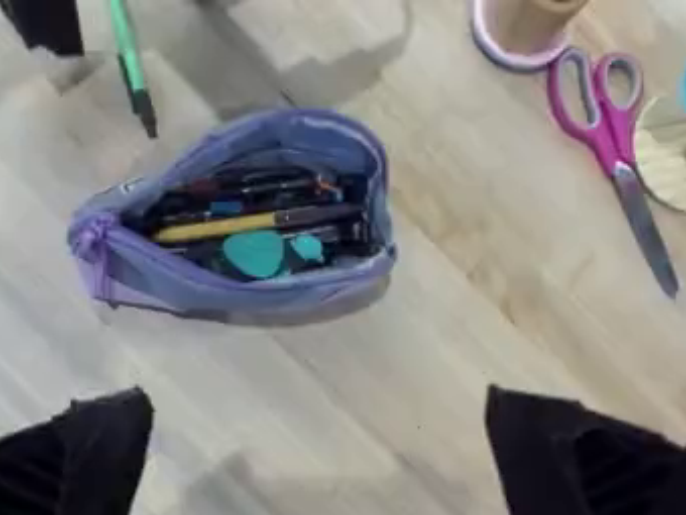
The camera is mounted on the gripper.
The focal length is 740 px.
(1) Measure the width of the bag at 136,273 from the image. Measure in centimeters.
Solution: approximately 11.8 centimetres
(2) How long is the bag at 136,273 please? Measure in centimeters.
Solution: approximately 19.9 centimetres
